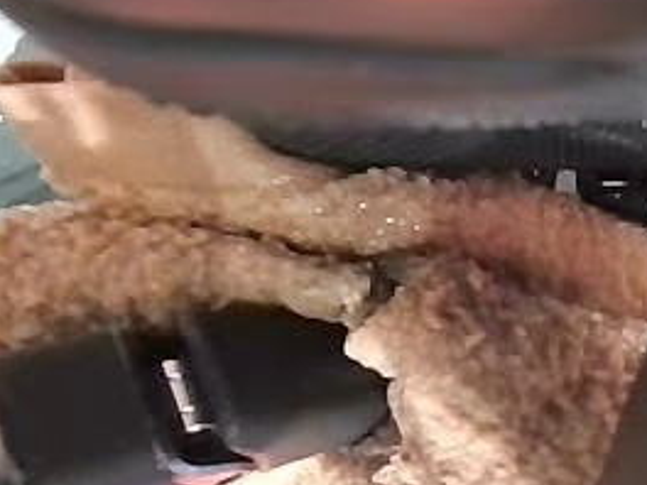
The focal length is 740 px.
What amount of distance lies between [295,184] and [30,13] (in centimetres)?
3.1

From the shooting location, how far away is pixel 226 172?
96mm

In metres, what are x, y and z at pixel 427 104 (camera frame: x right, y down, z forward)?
(0.009, -0.012, 0.065)

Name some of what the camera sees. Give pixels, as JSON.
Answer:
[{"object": "cloth", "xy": [459, 412]}]

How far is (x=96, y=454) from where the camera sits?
9.9 centimetres

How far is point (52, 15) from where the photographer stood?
0.232 feet

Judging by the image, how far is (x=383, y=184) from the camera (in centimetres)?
8.9

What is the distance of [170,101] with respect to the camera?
7.8 centimetres

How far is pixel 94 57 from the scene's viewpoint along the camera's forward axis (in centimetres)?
7.4

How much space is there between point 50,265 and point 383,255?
4.4 cm

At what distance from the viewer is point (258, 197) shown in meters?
0.10

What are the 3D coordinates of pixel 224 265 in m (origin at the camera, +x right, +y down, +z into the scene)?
(-0.011, 0.003, 0.096)

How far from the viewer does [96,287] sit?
0.10 m
